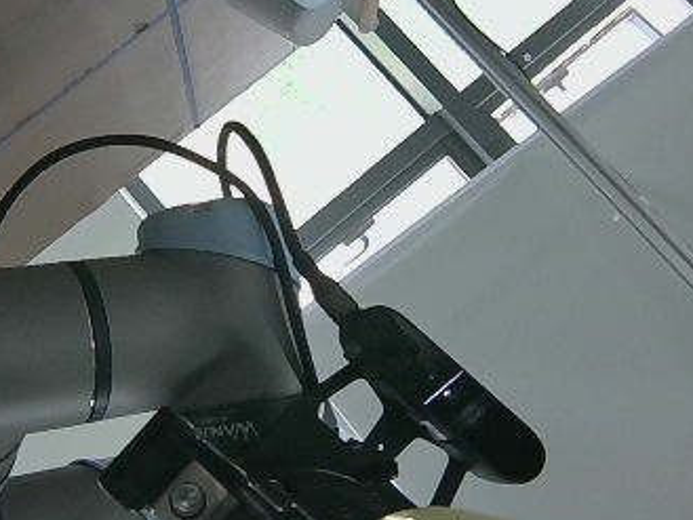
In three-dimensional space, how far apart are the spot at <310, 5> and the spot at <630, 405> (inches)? 83.0 inches
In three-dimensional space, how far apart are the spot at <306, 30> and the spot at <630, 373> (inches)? 81.0 inches
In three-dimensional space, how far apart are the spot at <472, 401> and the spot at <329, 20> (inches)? 20.6 inches
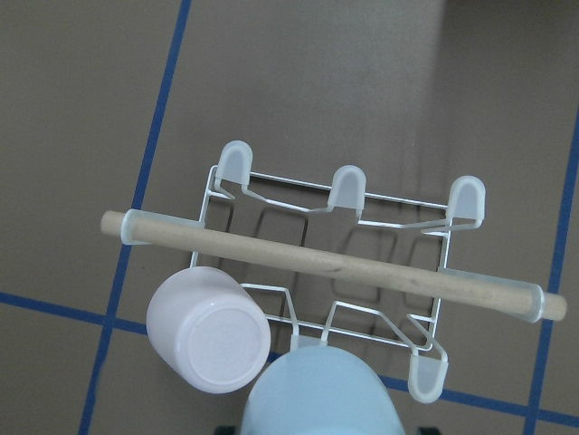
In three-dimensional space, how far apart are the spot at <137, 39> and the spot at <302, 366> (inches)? 15.0 inches
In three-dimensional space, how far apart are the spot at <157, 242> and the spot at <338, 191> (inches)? 4.2 inches
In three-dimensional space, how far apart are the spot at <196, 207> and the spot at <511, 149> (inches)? 12.0 inches
